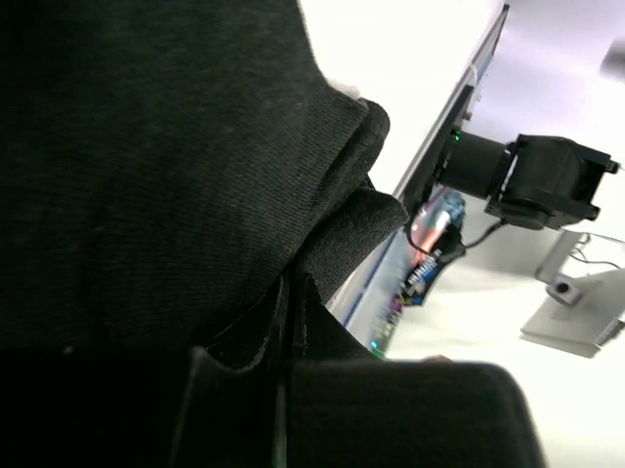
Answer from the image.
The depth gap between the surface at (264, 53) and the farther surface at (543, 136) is 28.3 centimeters.
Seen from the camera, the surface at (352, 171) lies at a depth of 14.7 centimeters.
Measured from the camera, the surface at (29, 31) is 4.9 centimeters away.
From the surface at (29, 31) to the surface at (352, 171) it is 11.1 centimeters.
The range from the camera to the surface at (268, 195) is 10.9 centimeters.
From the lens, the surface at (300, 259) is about 14.6 centimeters away.
